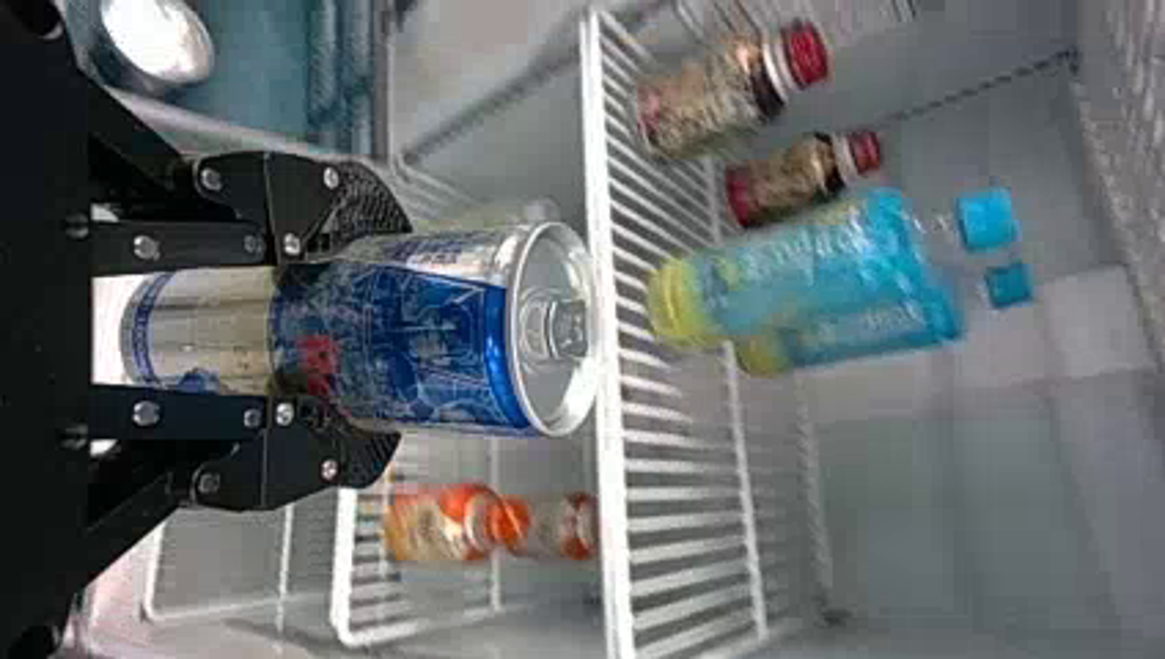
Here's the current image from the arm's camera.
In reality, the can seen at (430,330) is 0.05 meters wide.
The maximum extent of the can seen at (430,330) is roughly 0.15 meters.
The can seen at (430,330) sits 0.15 meters from the camera.
